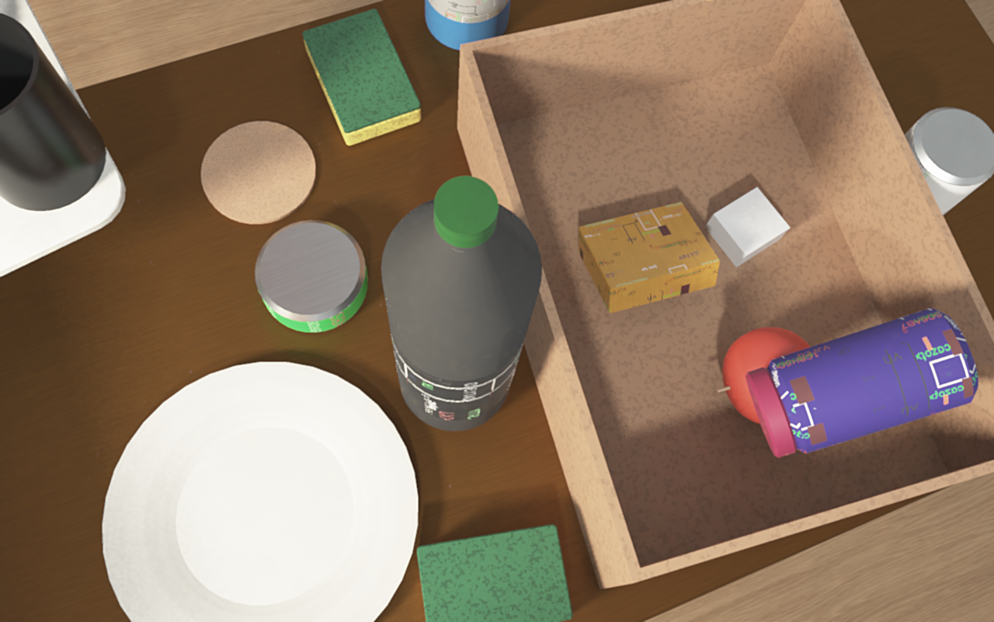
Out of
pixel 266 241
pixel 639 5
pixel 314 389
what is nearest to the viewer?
pixel 314 389

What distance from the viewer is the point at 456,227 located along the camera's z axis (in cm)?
41.1

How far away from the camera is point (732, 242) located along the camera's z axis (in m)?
0.73

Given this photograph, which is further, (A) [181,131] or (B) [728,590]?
(B) [728,590]

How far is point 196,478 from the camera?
667mm

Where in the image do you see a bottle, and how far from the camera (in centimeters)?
(459, 302), 45.4 centimeters

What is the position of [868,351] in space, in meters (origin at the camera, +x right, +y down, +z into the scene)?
(0.241, 0.026, 0.580)

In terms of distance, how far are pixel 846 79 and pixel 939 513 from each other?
0.87 m

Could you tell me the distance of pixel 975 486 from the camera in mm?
1339

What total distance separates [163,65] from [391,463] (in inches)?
16.05

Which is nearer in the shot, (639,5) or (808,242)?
(808,242)

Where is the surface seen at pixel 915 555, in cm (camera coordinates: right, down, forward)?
(60.9, 35.5, 130.0)

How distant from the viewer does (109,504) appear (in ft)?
2.12

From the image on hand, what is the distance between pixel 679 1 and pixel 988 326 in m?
0.33

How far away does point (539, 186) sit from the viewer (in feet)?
2.51

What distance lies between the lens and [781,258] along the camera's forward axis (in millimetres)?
756

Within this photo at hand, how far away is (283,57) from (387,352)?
0.29m

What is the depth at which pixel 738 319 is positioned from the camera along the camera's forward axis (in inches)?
28.97

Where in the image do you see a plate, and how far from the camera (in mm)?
[261, 503], 664 mm
